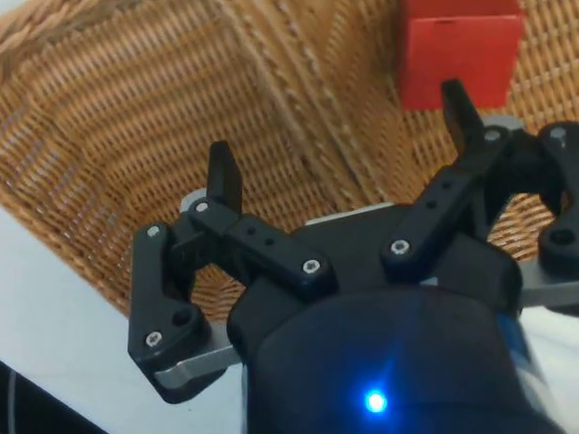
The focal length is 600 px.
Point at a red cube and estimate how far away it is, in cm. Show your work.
Pixel: (457, 35)
Endpoints: (401, 40), (520, 40)
Size in the image = 520 - 401 = 119 px
Physical size ≈ 5.2 cm
Distance from the camera = focal length * physical size / size in the image = 600 * 5.2 / 119 = 26.2 cm
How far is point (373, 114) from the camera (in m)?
0.339
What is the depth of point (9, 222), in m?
0.470
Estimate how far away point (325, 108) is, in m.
0.306
